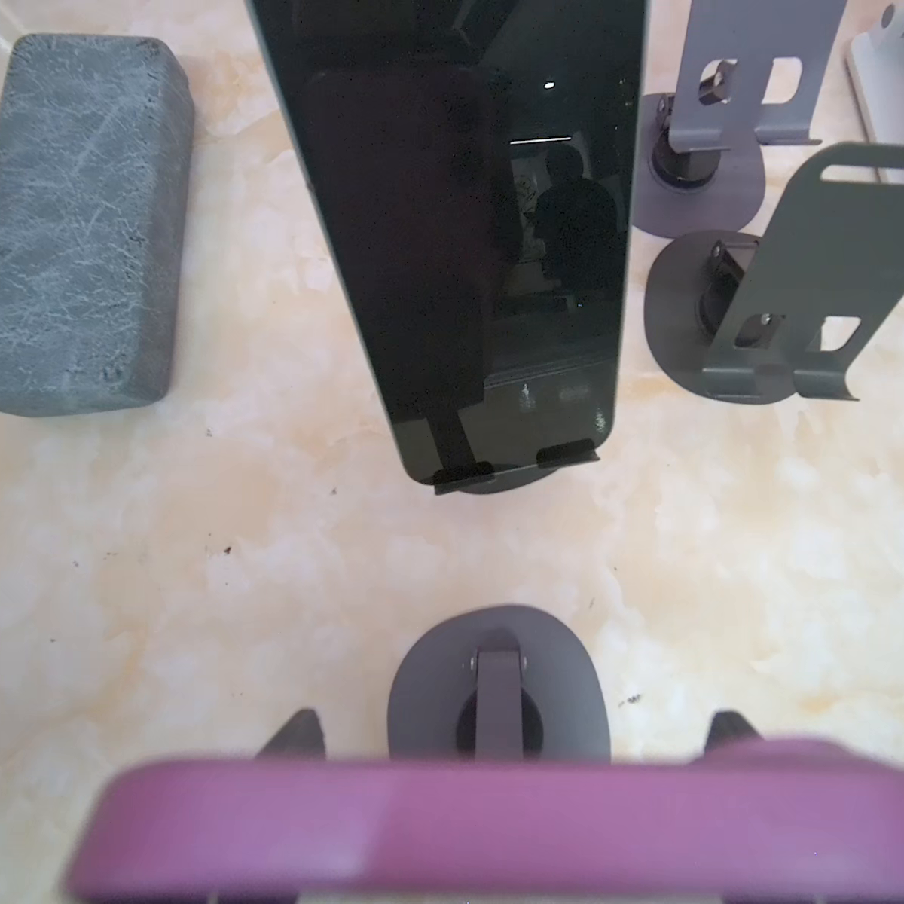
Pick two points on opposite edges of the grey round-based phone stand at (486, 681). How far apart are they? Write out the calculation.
Physical span ≈ 7.9 cm
Endpoints: (393, 680), (599, 684)
Apparent span = √((599 − 393)² + (684 − 680)²) = 206 px
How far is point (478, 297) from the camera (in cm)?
12.7
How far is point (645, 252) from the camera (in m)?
0.245
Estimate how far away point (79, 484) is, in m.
0.211
